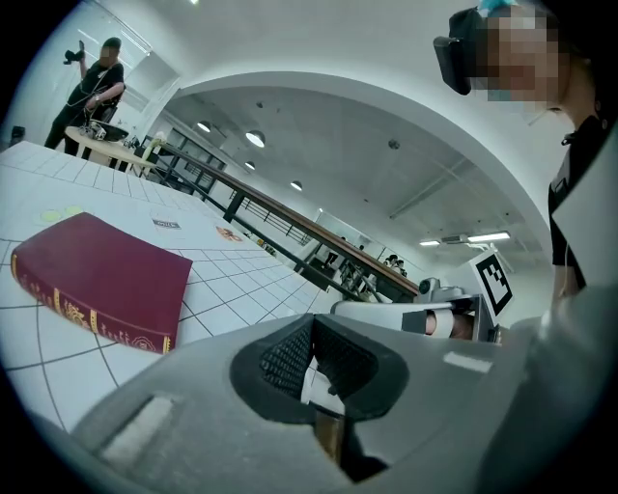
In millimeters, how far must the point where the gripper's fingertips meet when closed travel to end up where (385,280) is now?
724

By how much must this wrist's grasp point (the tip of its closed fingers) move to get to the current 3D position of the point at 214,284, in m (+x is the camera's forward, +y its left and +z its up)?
(0.153, 0.204, -0.028)

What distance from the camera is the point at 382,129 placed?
2220 millimetres

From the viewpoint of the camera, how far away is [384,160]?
2968 mm

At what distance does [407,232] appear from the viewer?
4.772m

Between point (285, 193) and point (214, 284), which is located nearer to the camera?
point (214, 284)

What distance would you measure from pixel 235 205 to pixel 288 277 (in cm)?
68.9

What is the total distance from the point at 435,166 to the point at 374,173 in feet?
5.417

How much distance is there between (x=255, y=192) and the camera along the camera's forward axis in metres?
0.874

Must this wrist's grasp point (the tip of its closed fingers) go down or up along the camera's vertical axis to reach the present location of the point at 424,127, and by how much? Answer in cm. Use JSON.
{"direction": "up", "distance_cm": 97.6}

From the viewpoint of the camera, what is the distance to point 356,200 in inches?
197.88

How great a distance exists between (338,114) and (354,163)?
1515 millimetres

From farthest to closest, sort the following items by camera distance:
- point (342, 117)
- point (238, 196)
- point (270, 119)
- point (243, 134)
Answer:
point (243, 134) → point (270, 119) → point (342, 117) → point (238, 196)

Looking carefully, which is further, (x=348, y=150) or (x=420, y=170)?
(x=348, y=150)

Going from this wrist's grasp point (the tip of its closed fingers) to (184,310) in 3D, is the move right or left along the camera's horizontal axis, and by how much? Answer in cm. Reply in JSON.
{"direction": "left", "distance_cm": 19.3}

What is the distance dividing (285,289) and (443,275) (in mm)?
6510

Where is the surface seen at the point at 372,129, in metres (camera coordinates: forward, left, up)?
(2.358, -1.247, 2.326)

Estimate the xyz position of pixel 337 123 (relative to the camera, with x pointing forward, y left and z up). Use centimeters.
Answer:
(266.1, -60.2, 268.6)

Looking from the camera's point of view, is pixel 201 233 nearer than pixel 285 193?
Yes

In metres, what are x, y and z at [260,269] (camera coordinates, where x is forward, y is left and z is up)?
(0.458, 0.163, -0.081)

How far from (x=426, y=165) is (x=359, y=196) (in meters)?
2.698

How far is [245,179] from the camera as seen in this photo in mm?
6130

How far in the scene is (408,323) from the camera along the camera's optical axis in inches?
4.06

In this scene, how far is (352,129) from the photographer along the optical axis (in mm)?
2626

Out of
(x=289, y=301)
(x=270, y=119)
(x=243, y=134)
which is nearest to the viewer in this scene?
(x=289, y=301)

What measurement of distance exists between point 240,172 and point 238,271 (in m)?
7.415

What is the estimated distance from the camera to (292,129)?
3.505 metres
